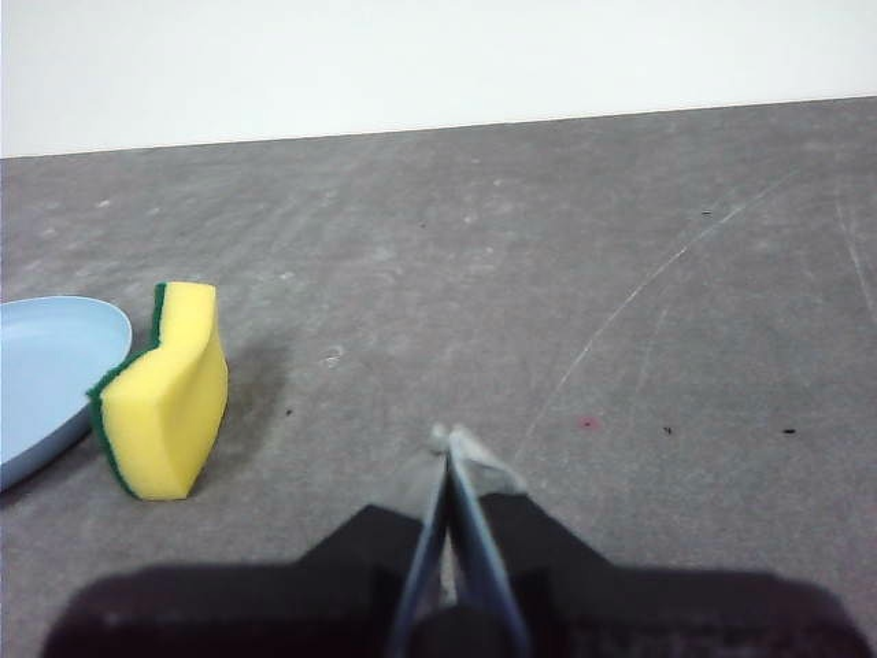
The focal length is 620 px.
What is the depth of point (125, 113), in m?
0.829
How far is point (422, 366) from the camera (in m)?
0.363
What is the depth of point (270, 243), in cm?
53.6
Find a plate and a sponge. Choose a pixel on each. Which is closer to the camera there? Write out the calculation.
Plate: pixel (59, 342), depth ≈ 41.7 cm
Sponge: pixel (159, 403), depth ≈ 26.2 cm
Depths: 26.2 < 41.7
Closer: sponge
